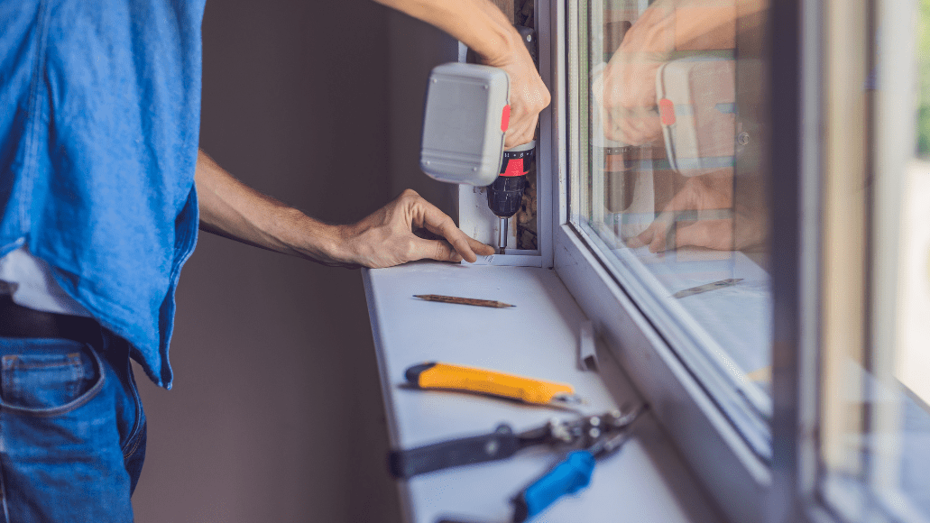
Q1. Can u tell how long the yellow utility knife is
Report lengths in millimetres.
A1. 137

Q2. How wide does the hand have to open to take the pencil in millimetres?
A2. 7

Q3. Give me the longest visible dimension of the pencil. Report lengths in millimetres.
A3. 104

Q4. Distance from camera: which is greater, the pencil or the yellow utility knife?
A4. pencil

